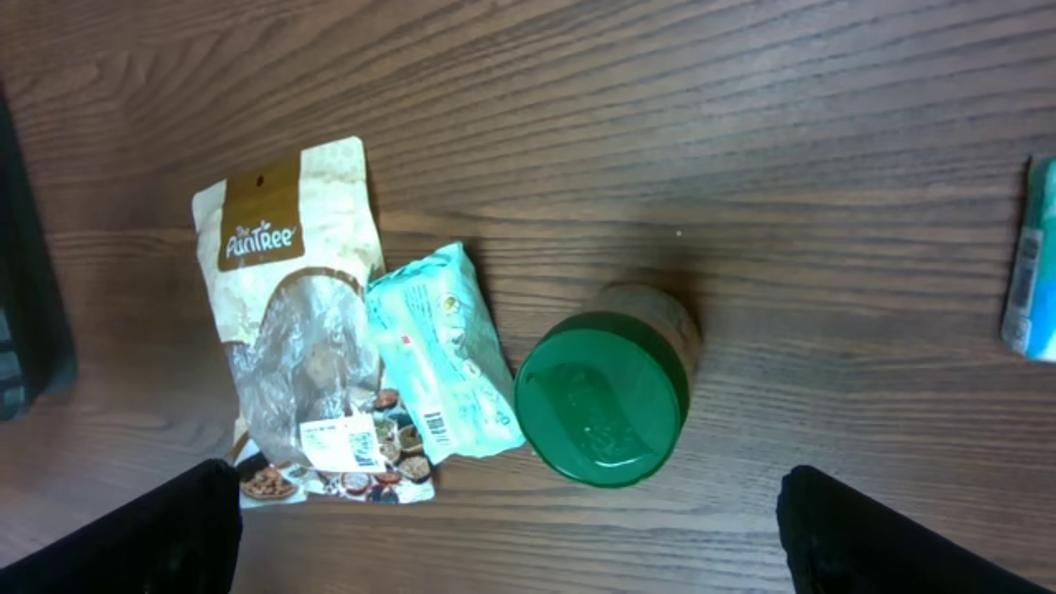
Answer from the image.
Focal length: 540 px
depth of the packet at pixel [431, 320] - 28.3 centimetres.
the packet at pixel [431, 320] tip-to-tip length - 12.1 centimetres.
